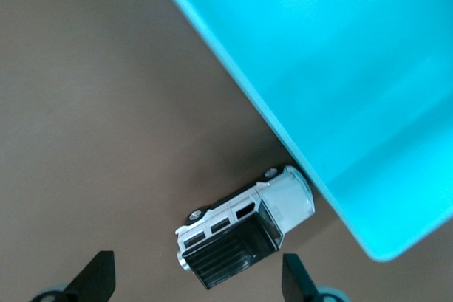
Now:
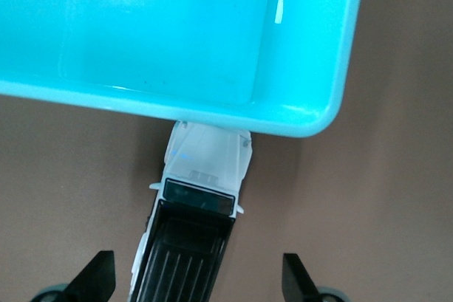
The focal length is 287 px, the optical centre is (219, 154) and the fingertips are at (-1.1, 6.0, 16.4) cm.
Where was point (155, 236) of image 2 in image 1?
[238, 227]
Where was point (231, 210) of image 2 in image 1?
[279, 243]
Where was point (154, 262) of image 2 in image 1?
[223, 239]
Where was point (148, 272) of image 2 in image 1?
[216, 242]
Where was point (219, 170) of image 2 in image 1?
[285, 213]
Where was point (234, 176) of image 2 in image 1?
[288, 223]
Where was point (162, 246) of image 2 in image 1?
[235, 234]
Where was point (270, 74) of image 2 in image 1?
[353, 185]
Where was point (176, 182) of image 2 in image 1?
[264, 206]
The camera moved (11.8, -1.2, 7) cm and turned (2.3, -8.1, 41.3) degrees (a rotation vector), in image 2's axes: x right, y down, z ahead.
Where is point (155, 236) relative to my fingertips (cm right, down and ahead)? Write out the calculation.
Match in image 1: (238, 227)
Lens distortion: small
With the camera's turn undone = (238, 227) rotated by (-2.3, 8.1, -41.3) degrees = (326, 194)
Shift in x = 326 - 155 = 171 px
Pixels from centre = 326 - 219 = 107 px
Depth = (focal length * move right - pixels from centre * move ahead) / shift = (287 * 11.8 - 107 * 7) / 171 = (3386.6 - 749) / 171 = 2637.6 / 171 = 15.4 cm
Right of the camera = (x - centre x) * depth / focal length = (155 - 219) * 15.4 / 287 = -3.4 cm
Down from the camera = (y - centre y) * depth / focal length = (236 - 154) * 15.4 / 287 = 4.4 cm
From the fingertips = (right, down, depth) - fingertips = (-3.4, 4.4, 15.4) - (-1.1, 6.0, 16.4) = (-2.3, -1.6, -1.0) cm
Between the fingers? maybe
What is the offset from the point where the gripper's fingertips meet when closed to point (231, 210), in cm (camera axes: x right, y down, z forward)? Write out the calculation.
Match in image 1: (279, 243)
Lens distortion: small
With the camera's turn undone = (279, 243) rotated by (-2.3, 8.1, -41.3) degrees = (372, 179)
Shift in x = 372 - 231 = 141 px
Pixels from centre = 372 - 219 = 153 px
Depth = (focal length * move right - pixels from centre * move ahead) / shift = (287 * 11.8 - 153 * 7) / 141 = (3386.6 - 1071) / 141 = 2315.6 / 141 = 16.4 cm
Right of the camera = (x - centre x) * depth / focal length = (231 - 219) * 16.4 / 287 = 0.7 cm
Down from the camera = (y - centre y) * depth / focal length = (210 - 154) * 16.4 / 287 = 3.2 cm
From the fingertips = (right, down, depth) - fingertips = (0.7, 3.2, 16.4) - (-1.1, 6.0, 16.4) = (1.8, -2.8, 0.0) cm
Between the fingers? no
